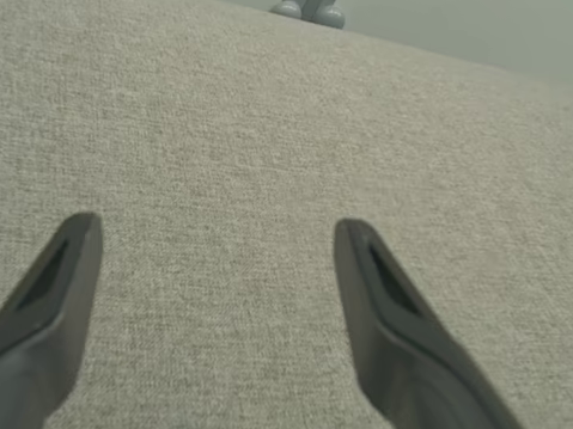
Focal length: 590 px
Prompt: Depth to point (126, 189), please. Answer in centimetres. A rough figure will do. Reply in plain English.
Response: That's 19 centimetres.

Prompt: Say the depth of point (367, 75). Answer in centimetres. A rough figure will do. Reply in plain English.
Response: 31 centimetres, roughly.

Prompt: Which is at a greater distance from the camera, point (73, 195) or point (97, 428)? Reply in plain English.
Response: The farther one is point (73, 195).

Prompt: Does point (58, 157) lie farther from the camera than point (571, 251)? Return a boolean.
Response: false

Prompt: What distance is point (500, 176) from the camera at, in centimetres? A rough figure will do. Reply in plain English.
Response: Close to 29 centimetres.

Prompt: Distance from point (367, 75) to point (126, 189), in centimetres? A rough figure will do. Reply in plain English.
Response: Looks like 17 centimetres.

